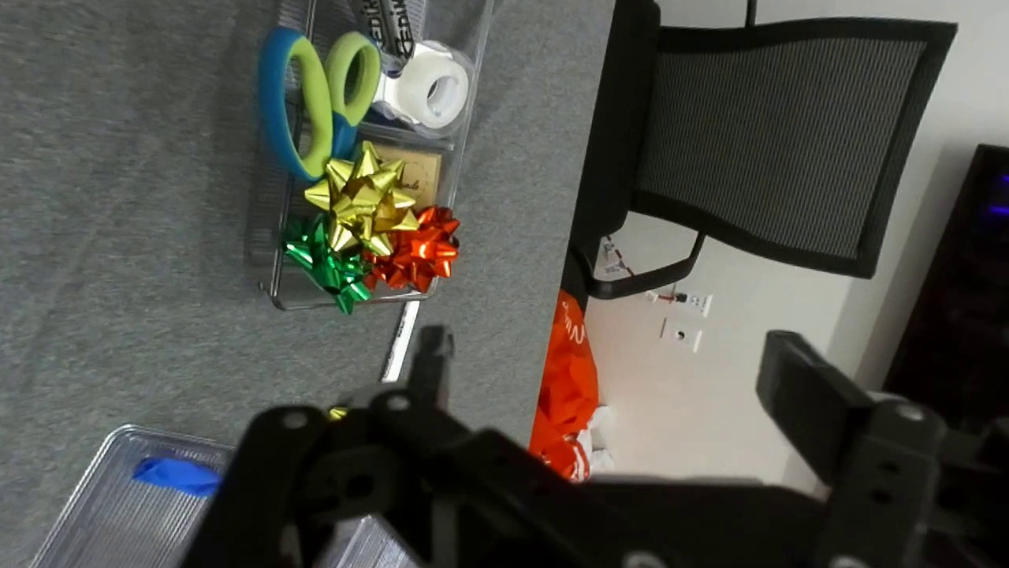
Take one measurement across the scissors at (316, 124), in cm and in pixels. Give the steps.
Actual span ≈ 6.2 cm
Edges: (313, 181), (320, 60)
Apparent span = √((320 - 313)² + (181 - 60)²) = 121 px
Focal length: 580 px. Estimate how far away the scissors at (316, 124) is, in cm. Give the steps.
Depth = focal length · actual span / apparent span = 580 · 6.2 / 121 = 29.7 cm
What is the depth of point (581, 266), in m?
1.114
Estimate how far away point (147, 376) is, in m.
0.344
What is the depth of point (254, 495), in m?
0.088
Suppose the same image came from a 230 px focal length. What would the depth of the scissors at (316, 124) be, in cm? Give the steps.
Depth = focal length · actual span / apparent span = 230 · 6.2 / 121 = 11.8 cm
